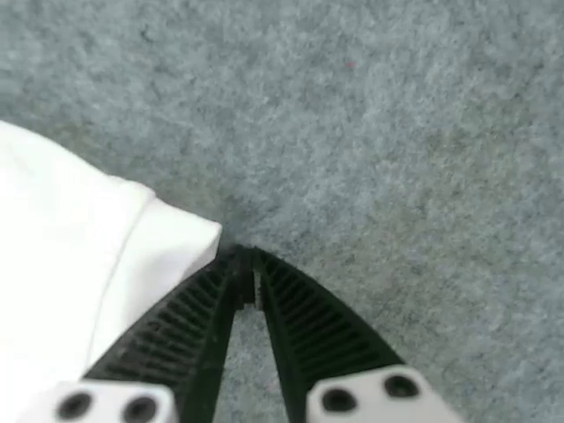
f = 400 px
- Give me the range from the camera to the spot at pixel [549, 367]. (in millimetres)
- 144 millimetres
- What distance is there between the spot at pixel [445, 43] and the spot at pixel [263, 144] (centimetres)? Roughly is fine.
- 6 centimetres
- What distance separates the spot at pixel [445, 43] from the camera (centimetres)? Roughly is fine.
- 11 centimetres
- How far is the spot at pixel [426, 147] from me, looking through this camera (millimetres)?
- 120 millimetres
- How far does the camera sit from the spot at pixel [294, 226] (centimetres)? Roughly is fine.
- 12 centimetres
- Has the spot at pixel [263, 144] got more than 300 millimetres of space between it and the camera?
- nope
